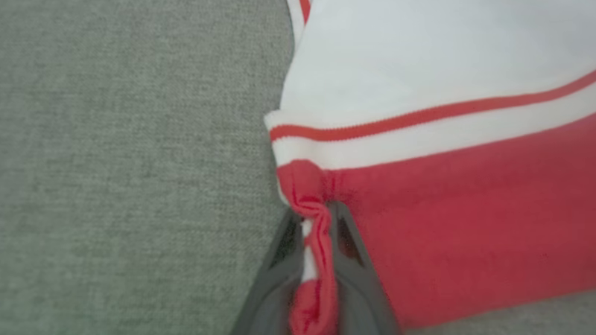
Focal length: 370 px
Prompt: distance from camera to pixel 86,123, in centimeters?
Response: 11.0 centimeters.

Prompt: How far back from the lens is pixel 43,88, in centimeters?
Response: 11.6 centimeters.

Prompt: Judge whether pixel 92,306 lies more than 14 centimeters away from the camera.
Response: No.

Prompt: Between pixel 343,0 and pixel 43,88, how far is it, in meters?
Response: 0.110 meters.

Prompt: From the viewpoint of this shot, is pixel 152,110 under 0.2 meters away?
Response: Yes.

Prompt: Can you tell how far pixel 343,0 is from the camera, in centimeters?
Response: 14.7 centimeters.

